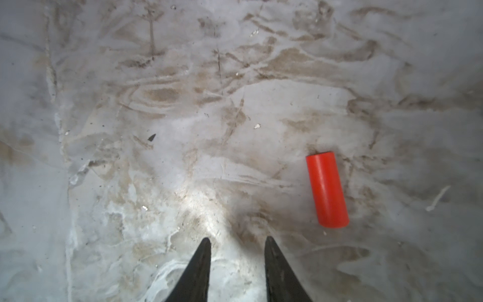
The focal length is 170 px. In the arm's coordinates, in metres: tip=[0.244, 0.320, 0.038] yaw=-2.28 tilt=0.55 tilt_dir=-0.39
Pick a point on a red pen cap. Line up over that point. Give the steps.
Red pen cap: at (327, 189)
Spot straight below the gripper: (241, 231)
Offset right in the image ≈ 0.052 m
Offset up in the image ≈ 0.029 m
Image right, in the arm's axes = (cos(yaw), sin(yaw)) = (cos(-2.28), sin(-2.28)) = (-0.651, -0.759)
Image up, in the arm's axes = (-sin(yaw), cos(yaw)) = (0.759, -0.651)
Move = offset right * image right + offset up * image up = 0.052 * (-0.651, -0.759) + 0.029 * (0.759, -0.651) = (-0.012, -0.058) m
Target = tip + move = (0.244, 0.320) + (-0.012, -0.058) = (0.232, 0.262) m
Distance to move = sqrt((-0.012)^2 + (-0.058)^2) = 0.059 m
Already lined up (within 0.02 m)? 0.059 >= 0.02, so no
